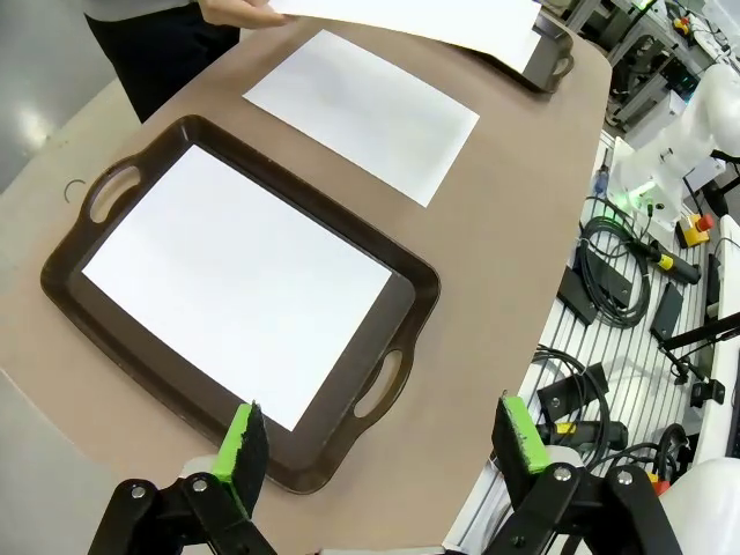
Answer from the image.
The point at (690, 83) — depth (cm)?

162.1 cm

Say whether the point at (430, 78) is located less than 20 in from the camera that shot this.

no

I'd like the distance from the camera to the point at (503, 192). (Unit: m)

0.573 m

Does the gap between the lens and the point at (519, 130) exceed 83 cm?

no

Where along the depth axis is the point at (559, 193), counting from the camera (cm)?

60.2 cm

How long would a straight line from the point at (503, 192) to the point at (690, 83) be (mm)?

2144 mm

